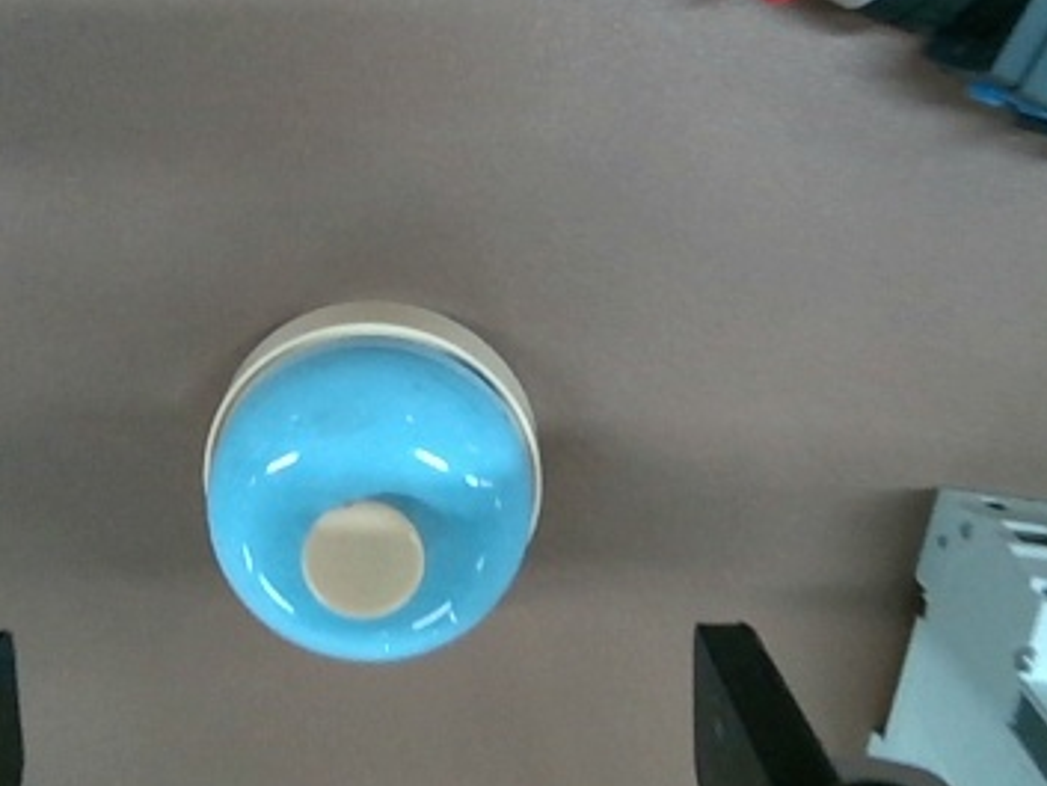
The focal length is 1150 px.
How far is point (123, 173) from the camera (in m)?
0.215
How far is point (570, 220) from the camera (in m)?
0.215
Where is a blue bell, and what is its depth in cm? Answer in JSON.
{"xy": [369, 481], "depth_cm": 18.9}
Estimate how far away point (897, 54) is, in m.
0.206
